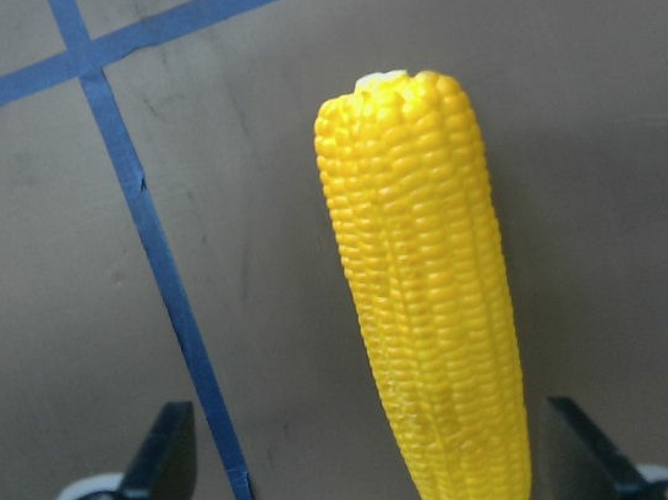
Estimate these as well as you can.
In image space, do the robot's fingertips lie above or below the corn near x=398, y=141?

below

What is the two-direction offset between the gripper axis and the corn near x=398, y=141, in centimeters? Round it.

1 centimeter right; 8 centimeters up

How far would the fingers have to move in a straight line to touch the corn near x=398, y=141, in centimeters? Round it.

8 centimeters

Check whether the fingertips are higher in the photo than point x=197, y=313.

no

